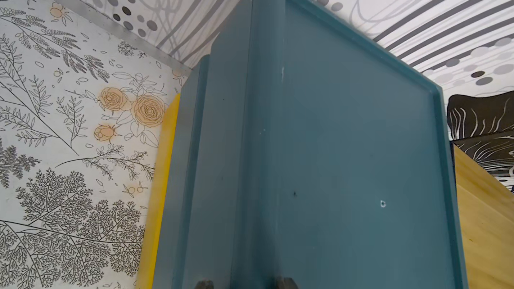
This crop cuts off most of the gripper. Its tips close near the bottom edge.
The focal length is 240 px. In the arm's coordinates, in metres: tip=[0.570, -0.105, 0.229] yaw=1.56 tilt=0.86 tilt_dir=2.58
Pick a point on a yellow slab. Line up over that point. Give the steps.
Yellow slab: at (158, 189)
Spot straight below the gripper: (241, 288)
Error right in the image ≈ 0.004 m
Error up in the image ≈ 0.051 m
Image right, in the arm's axes = (cos(yaw), sin(yaw)) = (cos(1.56), sin(1.56)) = (0.011, 1.000)
Image up, in the arm's axes = (-sin(yaw), cos(yaw)) = (-1.000, 0.011)
Move = error right × image right + error up × image up = 0.004 × (0.011, 1.000) + 0.051 × (-1.000, 0.011) = (-0.051, 0.005) m
New position = tip + move = (0.570, -0.105) + (-0.051, 0.005) = (0.519, -0.100) m
Distance to move = √((-0.051)² + 0.005²) = 0.051 m
Lined up already (within 0.02 m)? 0.051 ≥ 0.02, so no
